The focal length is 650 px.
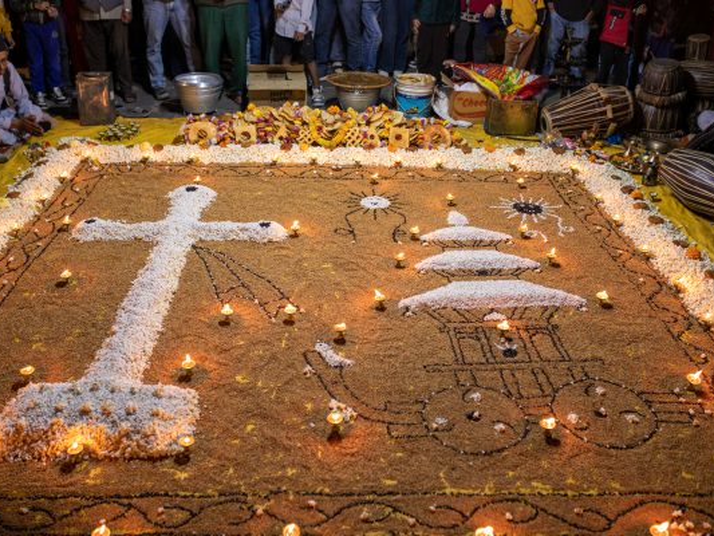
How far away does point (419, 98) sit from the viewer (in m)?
8.35

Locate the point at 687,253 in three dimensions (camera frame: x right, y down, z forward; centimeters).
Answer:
(264, -11, 527)

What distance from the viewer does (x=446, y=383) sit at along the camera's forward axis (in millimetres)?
3822

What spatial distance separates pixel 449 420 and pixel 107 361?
6.67ft

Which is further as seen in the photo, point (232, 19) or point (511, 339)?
point (232, 19)

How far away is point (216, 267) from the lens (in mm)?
4946

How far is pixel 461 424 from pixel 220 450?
129 cm

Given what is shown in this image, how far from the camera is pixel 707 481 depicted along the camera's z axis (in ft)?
10.7

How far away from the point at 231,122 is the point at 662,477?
585 centimetres

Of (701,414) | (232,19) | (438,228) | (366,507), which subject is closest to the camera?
(366,507)

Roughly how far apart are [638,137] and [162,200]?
559 cm

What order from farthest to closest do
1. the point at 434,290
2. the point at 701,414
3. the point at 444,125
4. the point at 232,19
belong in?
the point at 232,19, the point at 444,125, the point at 434,290, the point at 701,414

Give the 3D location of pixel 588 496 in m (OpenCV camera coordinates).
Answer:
(1.11, 1.09, 3.14)

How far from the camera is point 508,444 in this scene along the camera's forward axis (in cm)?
342

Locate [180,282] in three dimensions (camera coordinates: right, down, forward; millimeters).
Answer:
(-1303, 104, 4757)

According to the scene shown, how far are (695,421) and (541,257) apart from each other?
74.8 inches

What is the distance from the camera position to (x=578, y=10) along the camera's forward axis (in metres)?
9.62

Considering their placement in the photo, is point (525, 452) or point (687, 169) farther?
point (687, 169)

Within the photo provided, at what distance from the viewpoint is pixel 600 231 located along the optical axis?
226 inches

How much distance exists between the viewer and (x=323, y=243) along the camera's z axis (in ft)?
17.5

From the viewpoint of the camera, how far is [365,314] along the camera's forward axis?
4456 mm

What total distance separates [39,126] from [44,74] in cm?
208

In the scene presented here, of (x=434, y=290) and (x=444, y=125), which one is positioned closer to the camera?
(x=434, y=290)
